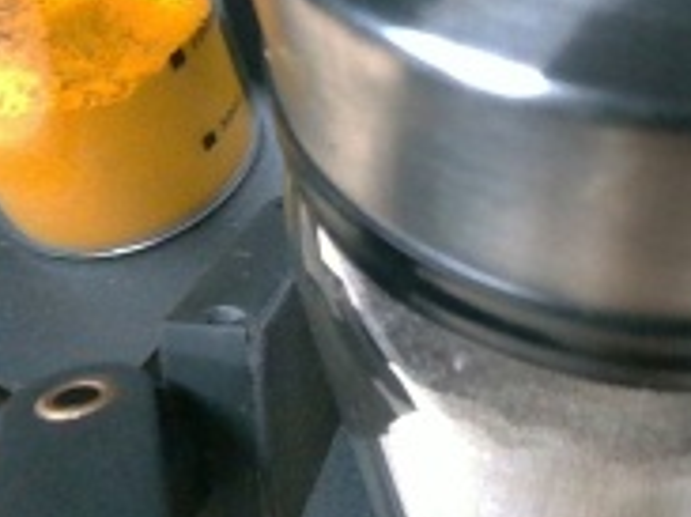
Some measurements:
> Can you see whether pixel (541, 164) or pixel (202, 515) is farther from the camera?
Pixel (202, 515) is farther.
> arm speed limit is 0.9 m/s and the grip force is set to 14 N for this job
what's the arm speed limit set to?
0.9 m/s
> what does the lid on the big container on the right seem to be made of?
it looks like brushed metal, probably stainless steel.
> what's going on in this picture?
a close-up shows a silver-lidded container on the right, a yellow-orange container at the upper left and dark gripper parts at the lower left, over a dark grey surface.
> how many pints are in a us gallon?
8 pints
> At what distance from the camera does the smaller orange jar at pixel (84, 88) appear? No need to be exact.
About 17 centimeters from the camera.
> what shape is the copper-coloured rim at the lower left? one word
round
> Of the two, pixel (205, 62) and pixel (560, 269), which one is farther back?
Pixel (205, 62) is deeper.
